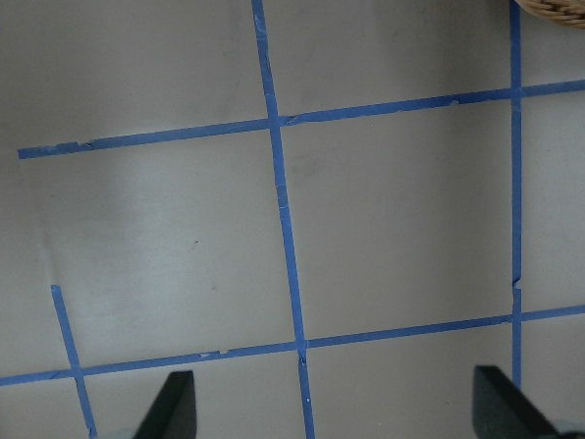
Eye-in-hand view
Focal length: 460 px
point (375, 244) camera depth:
18.4 in
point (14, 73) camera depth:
16.5 in
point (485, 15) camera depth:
16.4 in
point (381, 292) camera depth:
18.9 in
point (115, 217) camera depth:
17.9 in
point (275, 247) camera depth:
18.3 in
